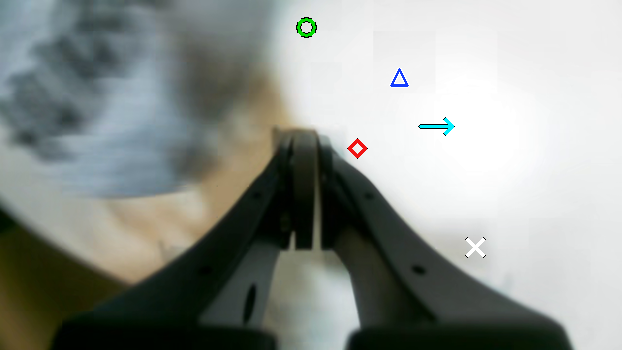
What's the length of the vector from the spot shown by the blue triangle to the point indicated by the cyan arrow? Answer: My estimate is 29 millimetres.
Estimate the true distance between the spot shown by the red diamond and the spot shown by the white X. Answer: Estimated: 68 millimetres.
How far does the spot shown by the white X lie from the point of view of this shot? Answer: It's roughly 117 millimetres from the lens.
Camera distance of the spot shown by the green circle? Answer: Approximately 113 millimetres.
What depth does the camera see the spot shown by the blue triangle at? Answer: I'd say 109 millimetres.
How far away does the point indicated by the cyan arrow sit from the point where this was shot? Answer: Around 108 millimetres.
